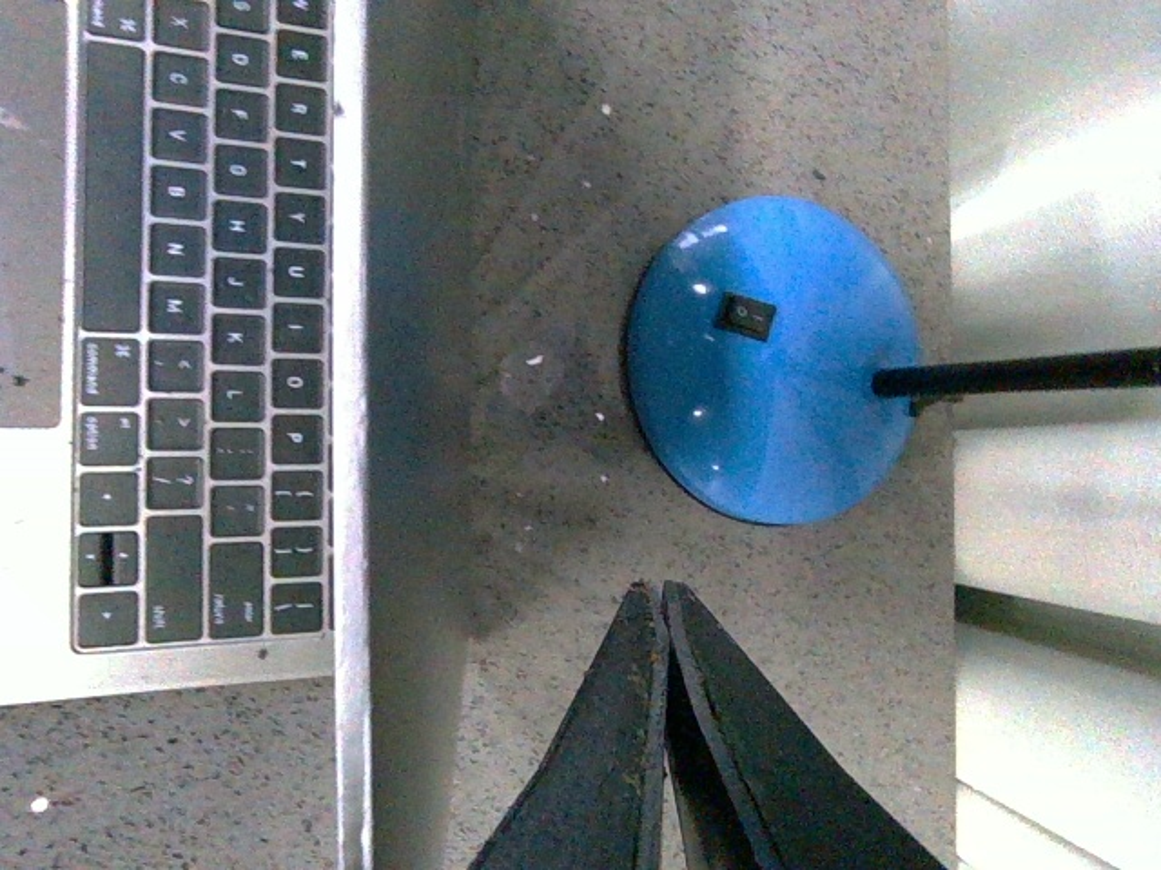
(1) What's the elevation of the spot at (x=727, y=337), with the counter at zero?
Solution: about 2.5 centimeters
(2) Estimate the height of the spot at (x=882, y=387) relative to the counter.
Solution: about 3.5 centimeters
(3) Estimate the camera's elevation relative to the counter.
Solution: about 27.5 centimeters
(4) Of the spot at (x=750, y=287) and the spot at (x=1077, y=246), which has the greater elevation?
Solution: the spot at (x=1077, y=246)
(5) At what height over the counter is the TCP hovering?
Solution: about 18.3 centimeters
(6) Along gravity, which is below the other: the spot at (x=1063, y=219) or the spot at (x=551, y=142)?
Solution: the spot at (x=551, y=142)
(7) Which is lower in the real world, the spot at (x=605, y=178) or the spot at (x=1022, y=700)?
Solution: the spot at (x=605, y=178)
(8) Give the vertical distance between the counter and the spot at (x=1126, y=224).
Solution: about 8.6 centimeters
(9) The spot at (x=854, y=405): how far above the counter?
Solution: about 2.4 centimeters
